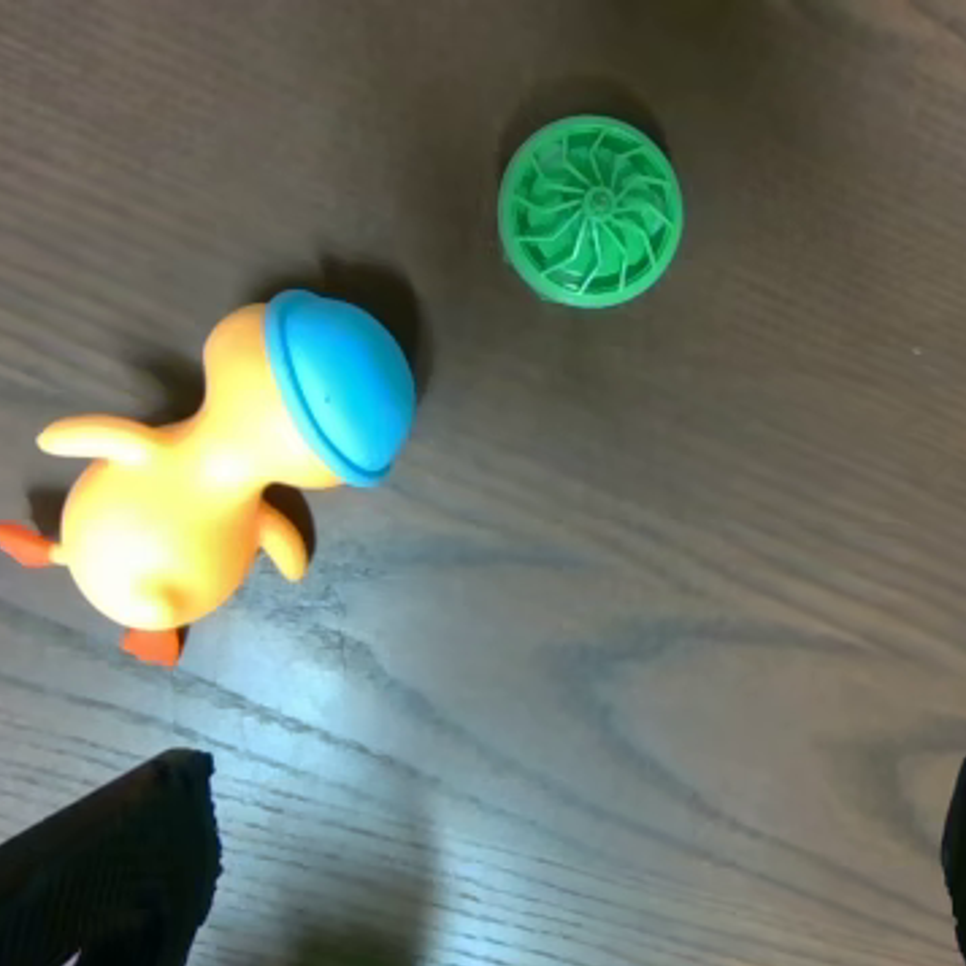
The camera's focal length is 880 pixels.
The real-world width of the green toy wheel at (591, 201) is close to 5 cm.
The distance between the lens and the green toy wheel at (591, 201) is 24 cm.
